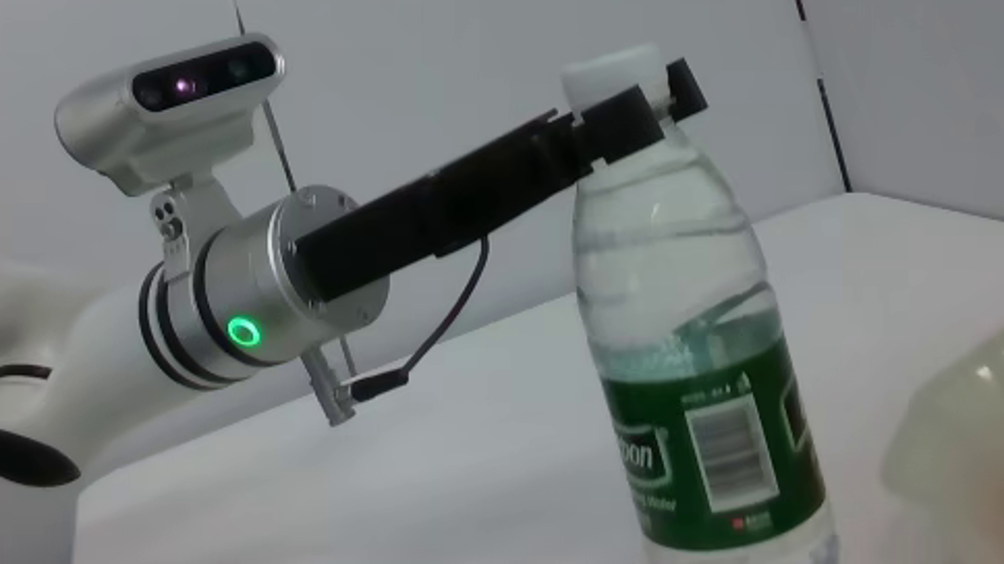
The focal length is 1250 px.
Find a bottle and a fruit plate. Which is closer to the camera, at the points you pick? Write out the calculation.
Bottle: pixel (704, 417), depth ≈ 38.6 cm
Fruit plate: pixel (984, 438), depth ≈ 47.4 cm
Compare the depths: 38.6 < 47.4
Answer: bottle
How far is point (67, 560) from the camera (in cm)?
85.2
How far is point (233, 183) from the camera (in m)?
0.86
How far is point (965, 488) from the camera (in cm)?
44.7
